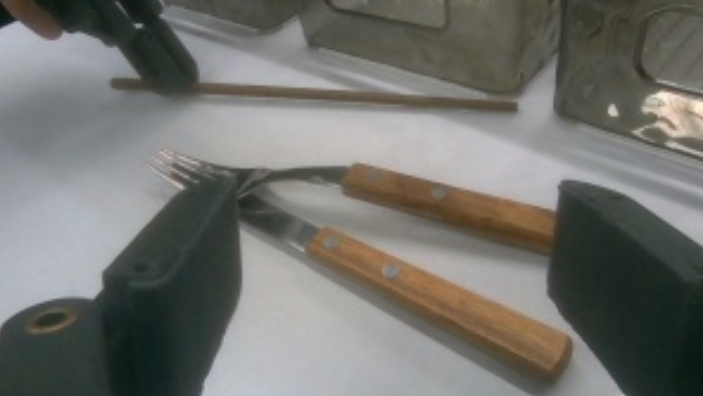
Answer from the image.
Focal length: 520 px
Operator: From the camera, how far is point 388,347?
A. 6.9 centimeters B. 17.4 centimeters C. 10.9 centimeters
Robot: B.
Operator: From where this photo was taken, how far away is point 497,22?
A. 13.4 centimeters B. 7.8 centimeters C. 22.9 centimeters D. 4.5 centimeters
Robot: C.
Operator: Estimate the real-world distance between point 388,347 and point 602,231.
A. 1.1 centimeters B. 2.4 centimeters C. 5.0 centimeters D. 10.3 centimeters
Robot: D.
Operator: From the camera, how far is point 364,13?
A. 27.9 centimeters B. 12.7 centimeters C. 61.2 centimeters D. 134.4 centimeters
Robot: A.
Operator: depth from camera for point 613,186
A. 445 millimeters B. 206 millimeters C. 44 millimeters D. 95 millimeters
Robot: B.
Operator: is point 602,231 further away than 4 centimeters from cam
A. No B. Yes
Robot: B.
